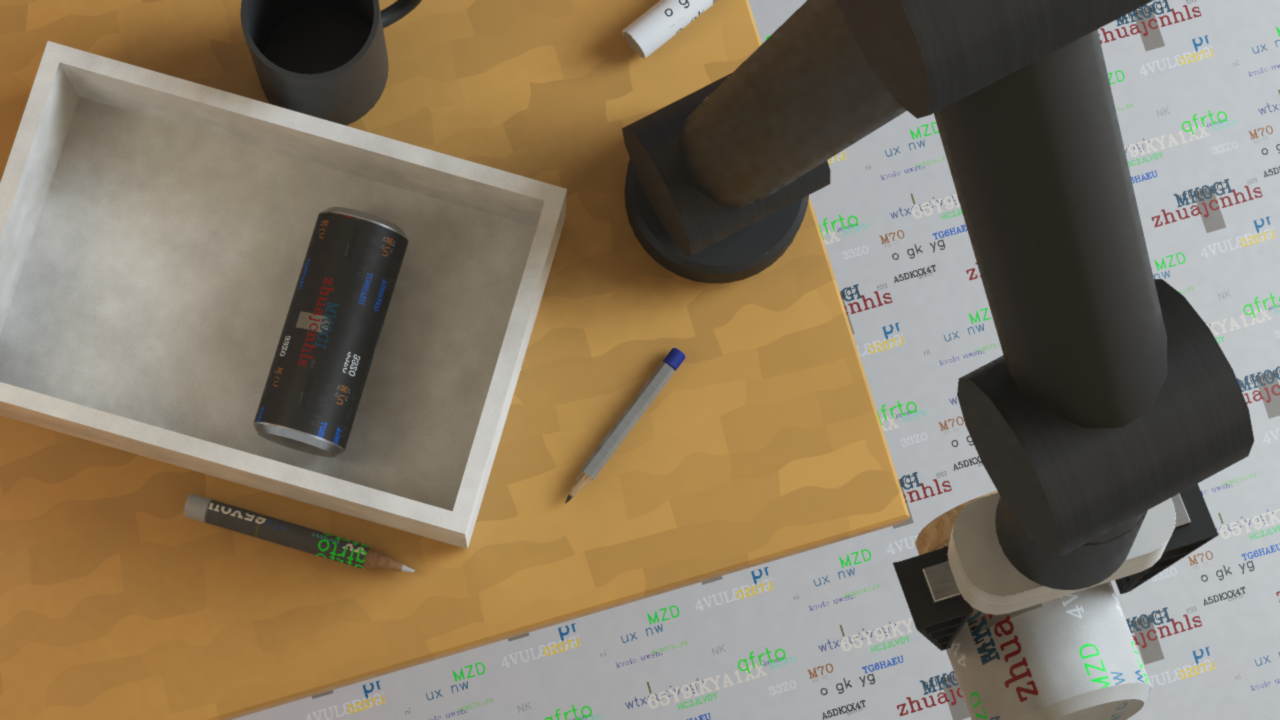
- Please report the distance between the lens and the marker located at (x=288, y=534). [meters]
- 1.60 m
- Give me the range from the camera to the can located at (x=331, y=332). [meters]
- 1.58 m
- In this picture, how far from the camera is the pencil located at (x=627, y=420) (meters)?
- 1.62 m
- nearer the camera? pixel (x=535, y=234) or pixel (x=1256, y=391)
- pixel (x=535, y=234)
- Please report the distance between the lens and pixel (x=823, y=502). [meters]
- 1.63 m
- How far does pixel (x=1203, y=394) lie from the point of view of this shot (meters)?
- 1.09 m
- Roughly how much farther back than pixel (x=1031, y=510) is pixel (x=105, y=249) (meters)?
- 0.52 m
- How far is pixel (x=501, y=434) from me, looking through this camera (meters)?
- 1.63 m
